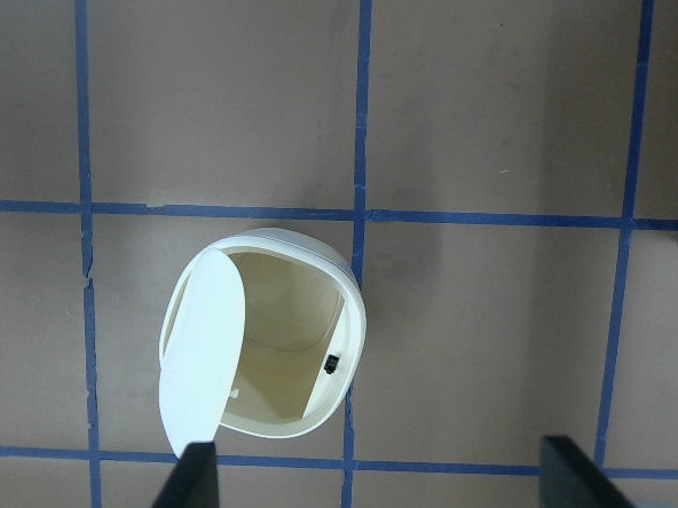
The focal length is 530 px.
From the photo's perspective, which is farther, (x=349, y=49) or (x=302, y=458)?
(x=302, y=458)

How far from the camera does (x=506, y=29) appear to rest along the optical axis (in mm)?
443

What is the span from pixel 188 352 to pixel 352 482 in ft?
0.890

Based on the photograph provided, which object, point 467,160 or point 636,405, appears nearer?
point 467,160

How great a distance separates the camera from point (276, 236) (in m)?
0.377

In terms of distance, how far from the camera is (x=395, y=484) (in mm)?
509

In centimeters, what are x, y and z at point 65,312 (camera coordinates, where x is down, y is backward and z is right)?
(5.5, -48.9, -25.2)

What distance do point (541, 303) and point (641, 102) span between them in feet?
0.633

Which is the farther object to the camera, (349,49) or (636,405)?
(636,405)

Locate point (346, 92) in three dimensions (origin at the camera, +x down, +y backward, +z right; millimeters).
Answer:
(-139, -453, 6)

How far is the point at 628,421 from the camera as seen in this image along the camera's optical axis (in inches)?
19.52

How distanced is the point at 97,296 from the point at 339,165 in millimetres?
252

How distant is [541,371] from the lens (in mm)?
490

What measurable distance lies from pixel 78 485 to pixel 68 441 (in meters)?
0.048

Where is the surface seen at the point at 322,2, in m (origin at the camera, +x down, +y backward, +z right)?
(-0.210, -0.442, -0.014)

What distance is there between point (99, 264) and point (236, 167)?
155 mm

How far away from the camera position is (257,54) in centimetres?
44.9

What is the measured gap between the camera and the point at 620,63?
0.446m

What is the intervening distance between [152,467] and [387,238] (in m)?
0.317

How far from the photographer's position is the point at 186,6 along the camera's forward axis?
1.456ft

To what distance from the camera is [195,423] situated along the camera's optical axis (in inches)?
10.95
